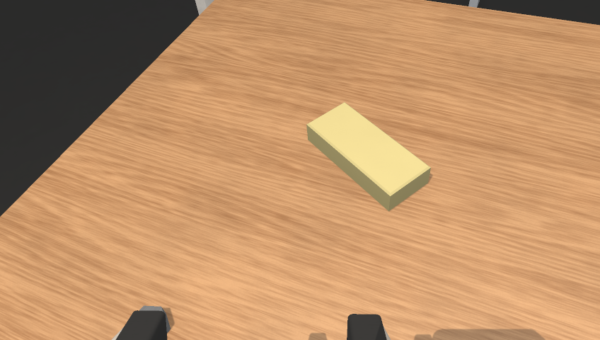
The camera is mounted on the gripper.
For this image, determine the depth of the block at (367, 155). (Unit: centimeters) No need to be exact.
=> The camera is 28 cm from the block at (367, 155).
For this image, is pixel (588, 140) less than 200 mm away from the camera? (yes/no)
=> no
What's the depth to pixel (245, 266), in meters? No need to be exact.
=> I'd estimate 0.26 m.
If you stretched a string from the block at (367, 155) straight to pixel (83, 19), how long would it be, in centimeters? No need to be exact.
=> It comes to 219 cm.
